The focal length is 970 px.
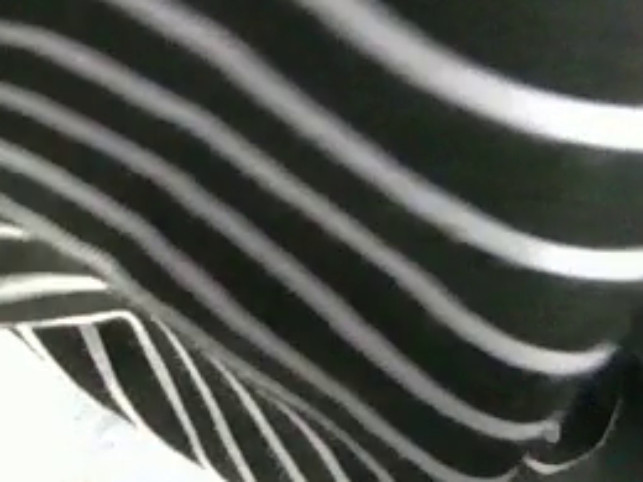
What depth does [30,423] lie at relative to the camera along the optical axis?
18.9cm

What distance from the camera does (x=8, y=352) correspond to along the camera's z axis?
170 millimetres

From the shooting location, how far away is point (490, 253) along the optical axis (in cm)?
11.5

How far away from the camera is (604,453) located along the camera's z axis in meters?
0.111

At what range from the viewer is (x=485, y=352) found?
12.2 centimetres
